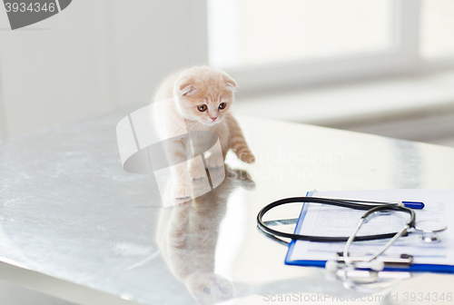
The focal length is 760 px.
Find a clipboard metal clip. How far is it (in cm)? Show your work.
Location: (383, 259)
Opposite edges: (337, 259), (412, 261)
Size in the image = √((412 - 337)² + (261 - 259)²) = 75 px
Real size ≈ 10.2 cm
Distance from the camera = focal length · real size / size in the image = 760 · 10.2 / 75 = 103.4 cm
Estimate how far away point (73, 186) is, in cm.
136.9
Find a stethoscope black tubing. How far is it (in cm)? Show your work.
Location: (330, 202)
Opposite edges: (257, 219), (413, 219)
Size in the image = 413 - 257 = 156 px
Real size ≈ 24.4 cm
Distance from the camera = focal length · real size / size in the image = 760 · 24.4 / 156 = 118.9 cm
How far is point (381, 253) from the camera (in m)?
1.042
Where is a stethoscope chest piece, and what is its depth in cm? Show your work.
Location: (429, 230)
Opposite edges: (416, 230), (447, 227)
Size in the image = √((447 - 416)² + (230 - 227)²) = 31 px
Real size ≈ 4.4 cm
Distance from the camera = focal length · real size / size in the image = 760 · 4.4 / 31 = 107.9 cm
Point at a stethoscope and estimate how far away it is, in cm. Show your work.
Location: (370, 213)
Opposite edges: (259, 228), (439, 239)
Size in the image = √((439 - 259)² + (239 - 228)²) = 180 px
Real size ≈ 25.5 cm
Distance from the camera = focal length · real size / size in the image = 760 · 25.5 / 180 = 107.7 cm
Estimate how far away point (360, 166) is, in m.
1.432
